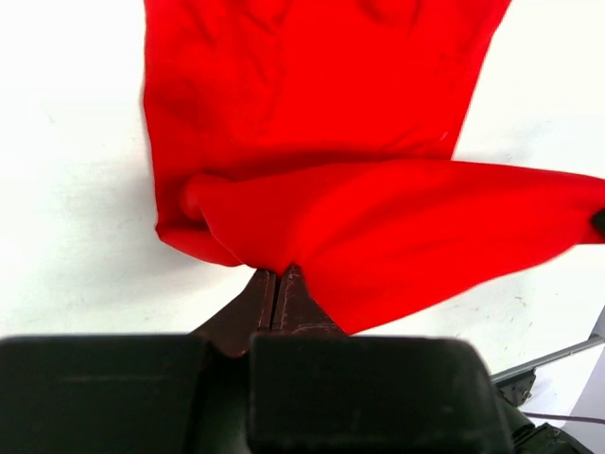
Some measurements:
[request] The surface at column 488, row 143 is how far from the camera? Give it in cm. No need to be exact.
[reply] Roughly 36 cm.
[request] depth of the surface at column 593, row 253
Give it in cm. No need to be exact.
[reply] Roughly 52 cm.
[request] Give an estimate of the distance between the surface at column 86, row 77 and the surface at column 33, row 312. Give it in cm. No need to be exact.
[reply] Roughly 16 cm.
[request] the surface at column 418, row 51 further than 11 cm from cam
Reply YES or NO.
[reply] YES.
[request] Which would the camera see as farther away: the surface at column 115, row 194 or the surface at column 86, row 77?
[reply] The surface at column 115, row 194.
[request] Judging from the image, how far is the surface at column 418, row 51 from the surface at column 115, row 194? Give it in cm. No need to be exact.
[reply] Roughly 24 cm.
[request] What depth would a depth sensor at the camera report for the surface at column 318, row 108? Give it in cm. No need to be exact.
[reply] Roughly 27 cm.
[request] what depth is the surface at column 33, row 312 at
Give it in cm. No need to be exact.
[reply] Roughly 26 cm.
